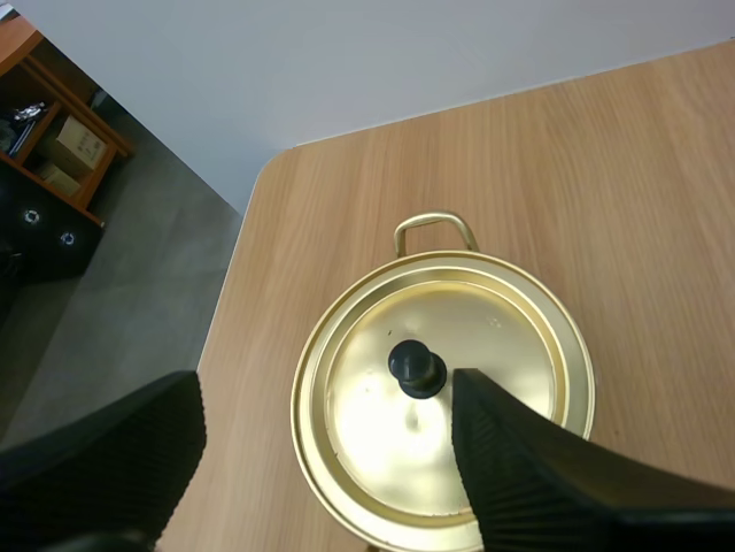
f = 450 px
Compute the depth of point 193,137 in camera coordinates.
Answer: around 53.8 centimeters
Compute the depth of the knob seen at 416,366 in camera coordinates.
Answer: around 22.6 centimeters
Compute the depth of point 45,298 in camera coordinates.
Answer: around 193.1 centimeters
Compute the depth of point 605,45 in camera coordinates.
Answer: around 39.2 centimeters
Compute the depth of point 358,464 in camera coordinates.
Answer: around 24.4 centimeters
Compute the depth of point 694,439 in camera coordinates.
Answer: around 24.8 centimeters
